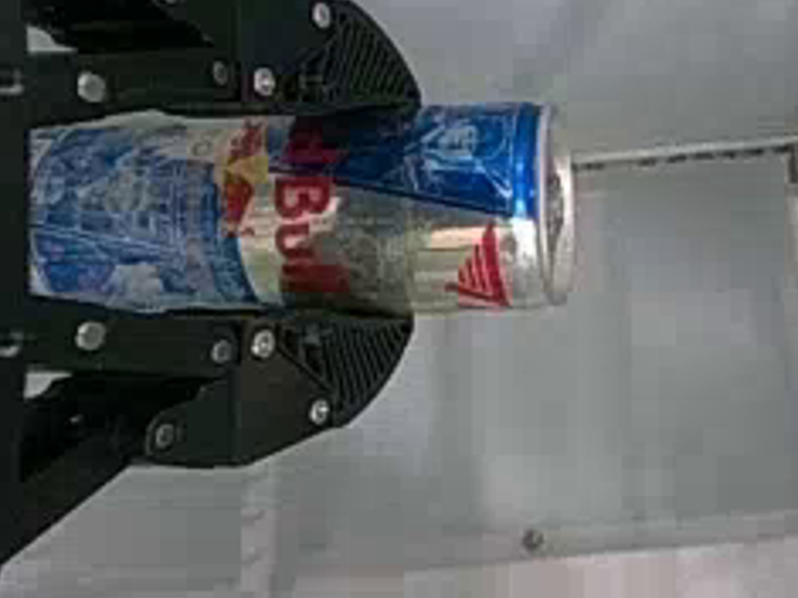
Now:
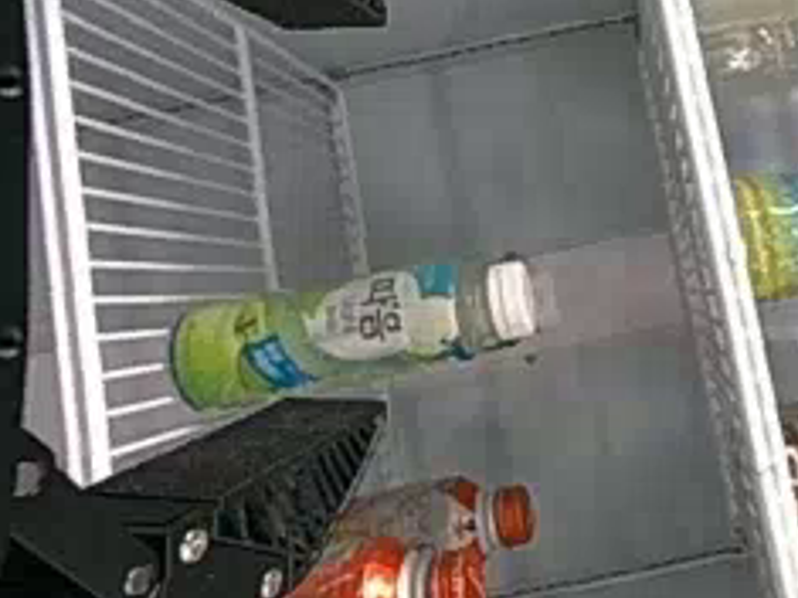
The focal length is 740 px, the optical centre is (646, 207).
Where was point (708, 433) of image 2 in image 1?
out of view
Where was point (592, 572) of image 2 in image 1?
out of view
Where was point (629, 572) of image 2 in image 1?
out of view
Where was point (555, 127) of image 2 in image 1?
[634, 316]
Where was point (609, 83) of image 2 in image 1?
[732, 251]
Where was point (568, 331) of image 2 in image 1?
out of view
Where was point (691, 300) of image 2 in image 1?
out of view
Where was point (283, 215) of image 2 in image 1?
hidden
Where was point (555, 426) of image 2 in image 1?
out of view
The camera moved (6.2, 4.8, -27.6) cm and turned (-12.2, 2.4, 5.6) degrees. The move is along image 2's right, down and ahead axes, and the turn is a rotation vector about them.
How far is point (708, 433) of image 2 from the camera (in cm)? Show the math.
In image 1: out of view, so can't triangulate
Depth by eye ≈ 65.8 cm
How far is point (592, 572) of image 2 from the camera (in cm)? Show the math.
In image 1: out of view, so can't triangulate
Depth by eye ≈ 64.9 cm
